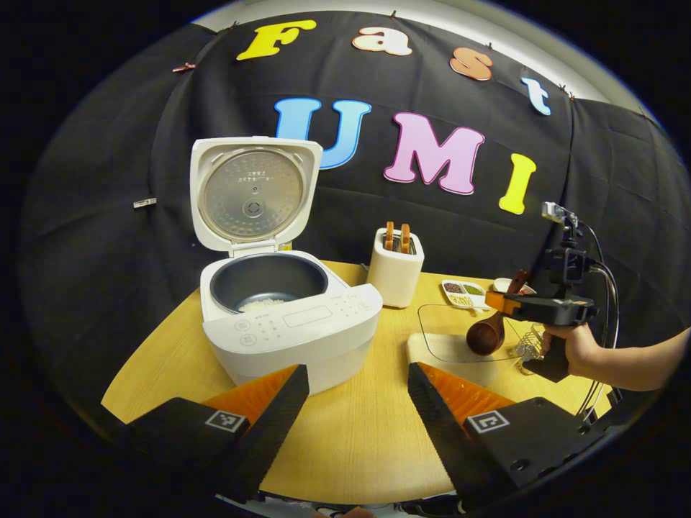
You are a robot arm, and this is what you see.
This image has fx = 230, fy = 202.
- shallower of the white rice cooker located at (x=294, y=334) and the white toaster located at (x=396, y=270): white rice cooker
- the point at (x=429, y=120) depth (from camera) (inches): 24.3
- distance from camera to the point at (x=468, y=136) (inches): 24.7
